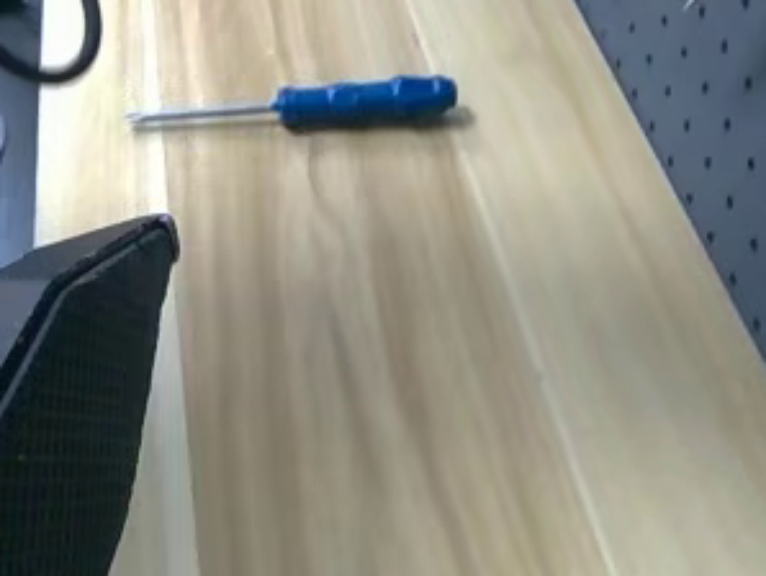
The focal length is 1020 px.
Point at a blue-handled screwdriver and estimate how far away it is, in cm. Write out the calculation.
Position in the image: (412, 99)
Endpoints: (129, 119), (455, 98)
Span in the image = √((455 - 129)² + (119 - 98)²) = 327 px
Real span ≈ 14.8 cm
Depth = focal length · real span / span in the image = 1020 · 14.8 / 327 = 46.2 cm
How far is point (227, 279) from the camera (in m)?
0.398
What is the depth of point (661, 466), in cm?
36.8
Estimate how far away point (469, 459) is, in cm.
36.0
